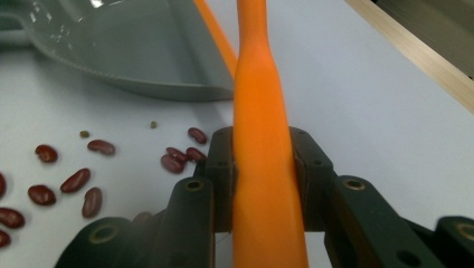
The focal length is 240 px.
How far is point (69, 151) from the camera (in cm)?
14.7
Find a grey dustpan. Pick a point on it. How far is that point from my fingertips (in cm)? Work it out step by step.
Where the fingertips would meet: pixel (255, 147), depth ≈ 11.2 cm
Grey dustpan: pixel (129, 50), depth ≈ 20.7 cm
Forward = object depth - fingertip depth = 20.7 - 11.2 = 9.5 cm
Right of the fingertips ≈ -10.1 cm
Down from the fingertips ≈ -7.7 cm
Distance = √(forward² + right² + down²) = √(9.5² + (-10.1)² + (-7.7)²) = 15.9 cm
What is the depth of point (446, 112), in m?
0.221
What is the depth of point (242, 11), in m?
0.094
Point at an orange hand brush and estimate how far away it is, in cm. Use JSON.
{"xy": [259, 84], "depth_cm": 9.1}
